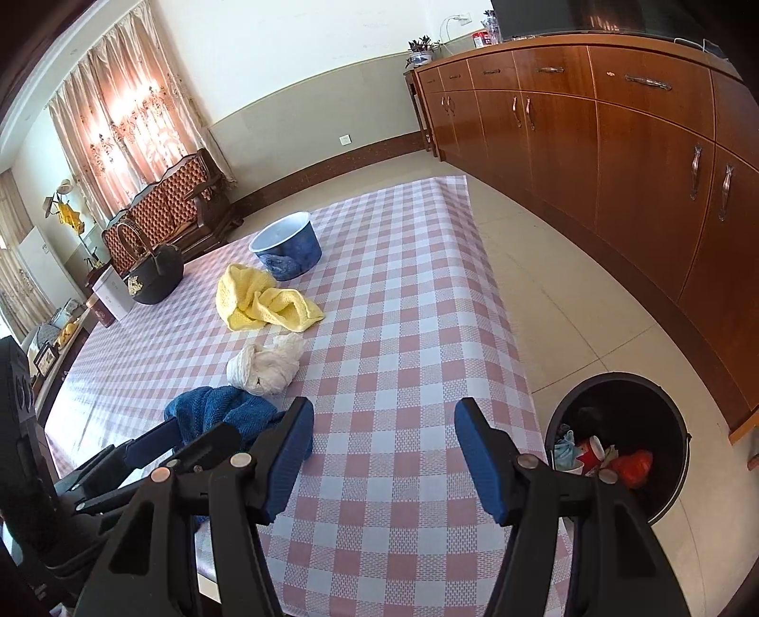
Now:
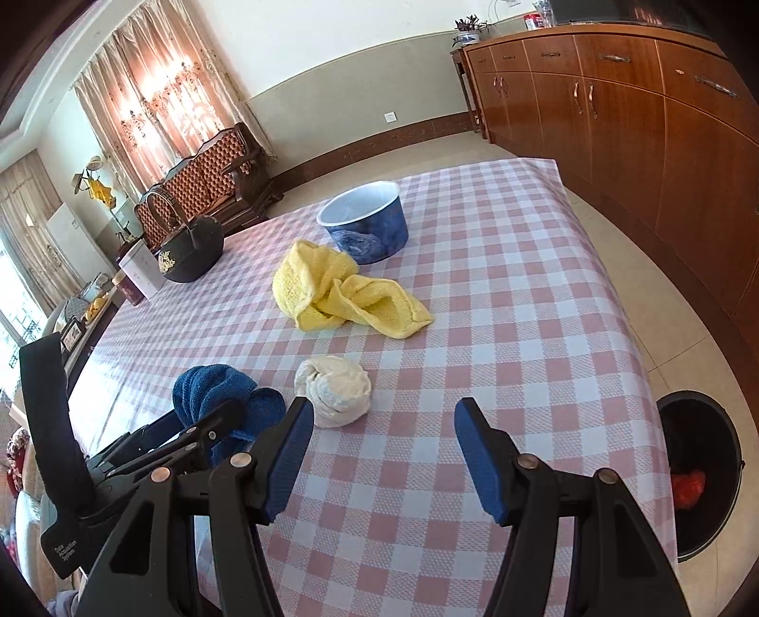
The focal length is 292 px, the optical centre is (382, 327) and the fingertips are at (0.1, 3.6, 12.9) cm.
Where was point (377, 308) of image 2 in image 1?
[286, 311]
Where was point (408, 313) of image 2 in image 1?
[304, 313]
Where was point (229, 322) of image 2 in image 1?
[187, 333]
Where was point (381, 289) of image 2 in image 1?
[287, 297]
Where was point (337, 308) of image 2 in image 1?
[257, 313]
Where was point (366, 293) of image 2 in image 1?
[278, 301]
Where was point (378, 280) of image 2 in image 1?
[284, 290]
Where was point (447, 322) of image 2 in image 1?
[334, 317]
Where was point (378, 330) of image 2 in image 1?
[286, 327]
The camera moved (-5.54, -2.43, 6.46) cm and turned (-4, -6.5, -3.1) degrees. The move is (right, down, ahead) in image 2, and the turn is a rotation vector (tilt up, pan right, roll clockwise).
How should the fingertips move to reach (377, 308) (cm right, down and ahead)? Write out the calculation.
Same point in image 1: (286, 311)
Lens distortion: too large to triangulate
Depth by eye ≈ 20.6 cm
Right of the camera = (x - centre x) × depth / focal length = (377 - 382) × 20.6 / 292 = -0.4 cm
Down from the camera = (y - centre y) × depth / focal length = (308 - 327) × 20.6 / 292 = -1.3 cm
From the fingertips = (right, down, depth) - fingertips = (-0.4, -1.3, 20.6) - (0.1, 3.6, 12.9) = (-0.5, -4.9, 7.7) cm
Between the fingers? no
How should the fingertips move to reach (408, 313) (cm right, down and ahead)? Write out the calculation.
Same point in image 1: (304, 313)
Lens distortion: small
Without the rotation = (304, 313) rotated by (4, 6.5, 3.1) degrees = (340, 290)
Disparity in x = 340 - 408 = -68 px
Pixels from centre = 340 - 382 = -42 px
Depth = (focal length × move right - pixels from centre × move ahead) / disparity = (292 × (-5.54) - (-42) × 6.46) / (-68) = (-1617.68 - (-271.32)) / (-68) = -1346.36 / (-68) = 19.8 cm
Right of the camera = (x - centre x) × depth / focal length = (408 - 382) × 19.8 / 292 = 1.8 cm
Down from the camera = (y - centre y) × depth / focal length = (313 - 327) × 19.8 / 292 = -0.9 cm
From the fingertips = (right, down, depth) - fingertips = (1.8, -0.9, 19.8) - (0.1, 3.6, 12.9) = (1.7, -4.5, 6.9) cm
Between the fingers? no
